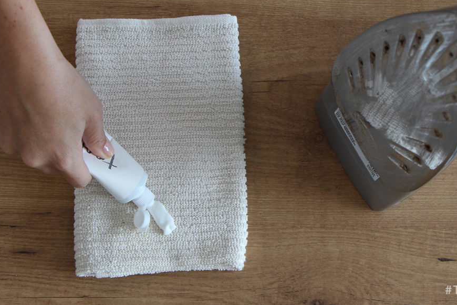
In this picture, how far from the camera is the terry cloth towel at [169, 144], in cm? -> 42.7 centimetres, roughly.
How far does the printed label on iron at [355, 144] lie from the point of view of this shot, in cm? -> Its depth is about 38.4 centimetres.
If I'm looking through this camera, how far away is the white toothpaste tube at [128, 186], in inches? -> I'd estimate 15.3 inches.
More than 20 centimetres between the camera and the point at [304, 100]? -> yes
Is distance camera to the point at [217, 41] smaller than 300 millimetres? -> no
